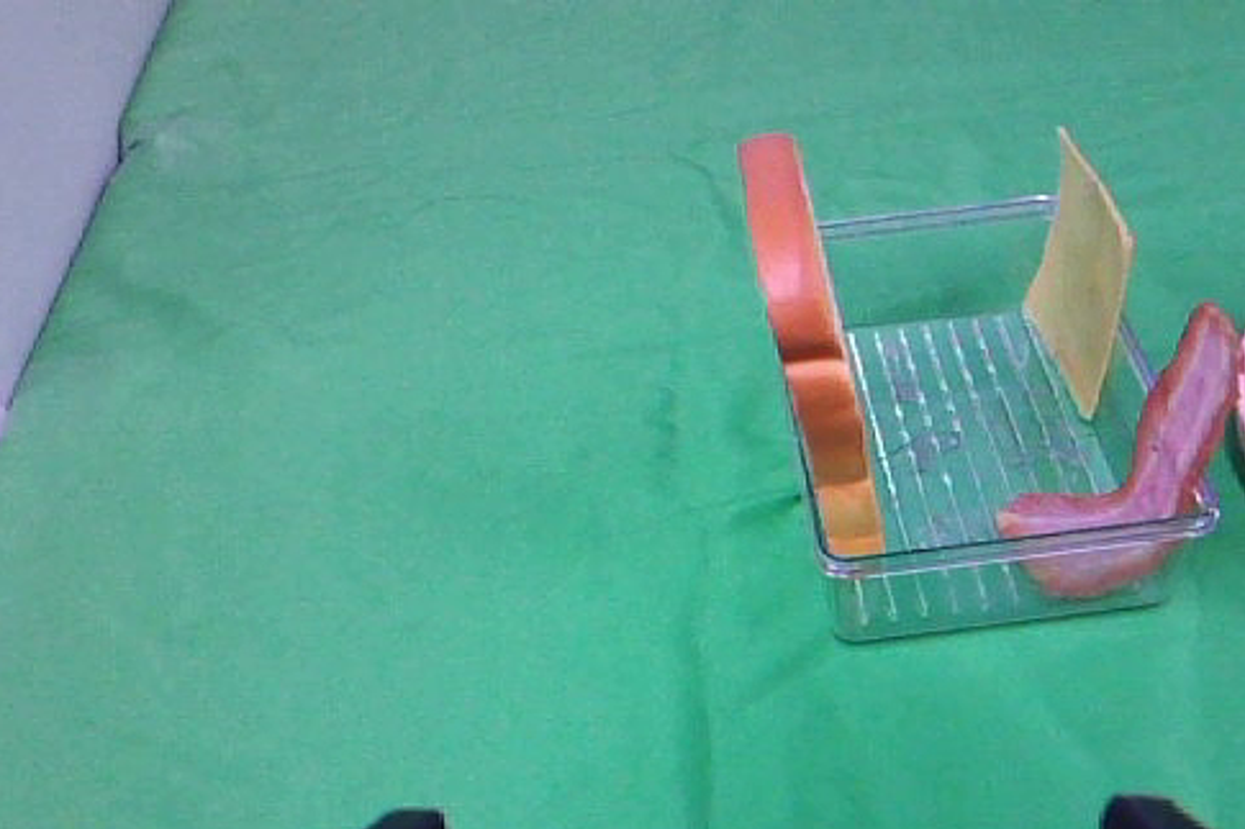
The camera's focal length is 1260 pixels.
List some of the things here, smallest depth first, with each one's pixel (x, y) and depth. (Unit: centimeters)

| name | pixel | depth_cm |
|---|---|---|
| orange bread slice | [804, 319] | 38.9 |
| red sausage | [1187, 409] | 42.4 |
| tan rectangular card | [1076, 291] | 50.3 |

